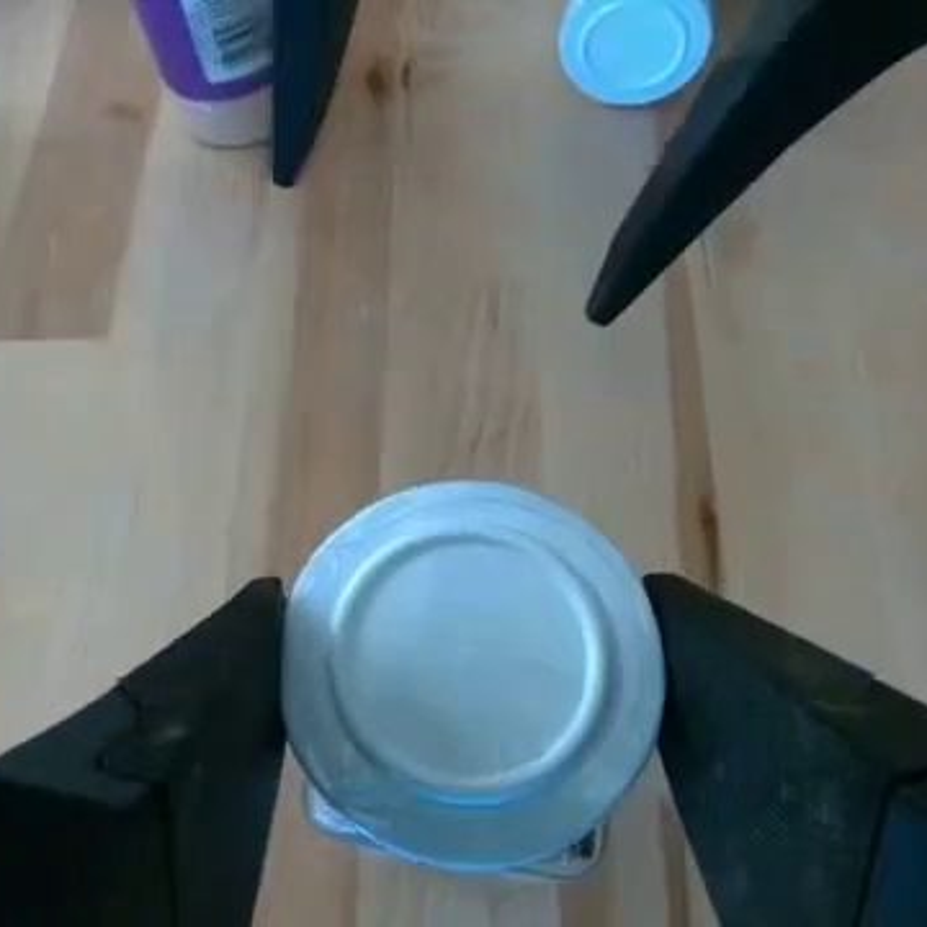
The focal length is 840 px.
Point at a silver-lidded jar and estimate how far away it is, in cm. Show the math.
Pixel: (475, 681)
Edges: (460, 867), (487, 485)
Span in the image = sqrt((487 - 460)**2 + (867 - 485)**2) = 383 px
Actual span ~ 4.4 cm
Distance from the camera = focal length * actual span / span in the image = 840 * 4.4 / 383 = 9.7 cm
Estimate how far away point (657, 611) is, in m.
0.096
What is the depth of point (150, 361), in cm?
25.2
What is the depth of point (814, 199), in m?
0.252
